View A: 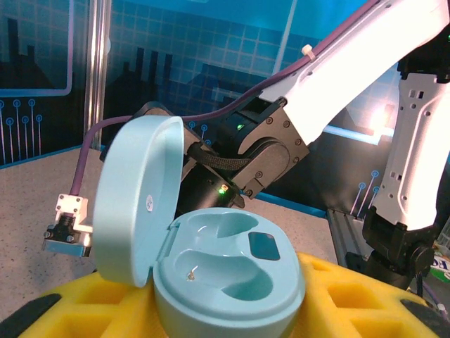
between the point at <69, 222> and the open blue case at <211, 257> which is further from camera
the point at <69, 222>

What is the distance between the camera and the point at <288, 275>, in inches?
2.7 inches

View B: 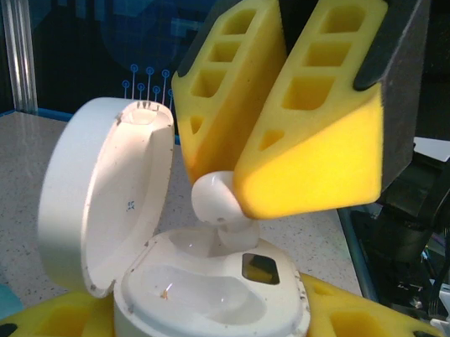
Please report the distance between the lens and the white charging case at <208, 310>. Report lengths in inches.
2.2 inches

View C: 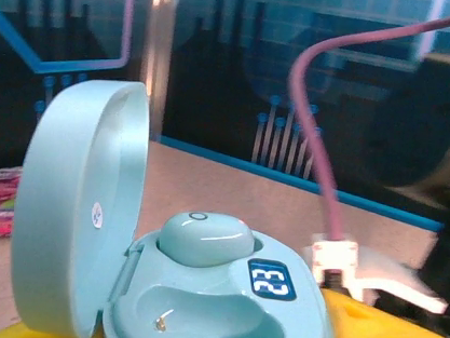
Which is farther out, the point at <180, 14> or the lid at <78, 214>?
the point at <180, 14>

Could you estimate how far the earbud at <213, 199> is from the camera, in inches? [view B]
3.0 inches

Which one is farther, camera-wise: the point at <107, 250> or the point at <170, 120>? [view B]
the point at <170, 120>

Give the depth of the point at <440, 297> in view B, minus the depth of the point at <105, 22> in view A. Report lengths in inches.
-13.6 inches

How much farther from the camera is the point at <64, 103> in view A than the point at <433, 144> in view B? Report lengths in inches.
14.4 inches

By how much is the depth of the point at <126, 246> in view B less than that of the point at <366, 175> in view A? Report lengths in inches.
24.5 inches

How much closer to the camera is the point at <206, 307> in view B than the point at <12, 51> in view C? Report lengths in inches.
21.5 inches

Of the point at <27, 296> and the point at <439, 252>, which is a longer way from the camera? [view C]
the point at <439, 252>

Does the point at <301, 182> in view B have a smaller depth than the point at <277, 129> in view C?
yes

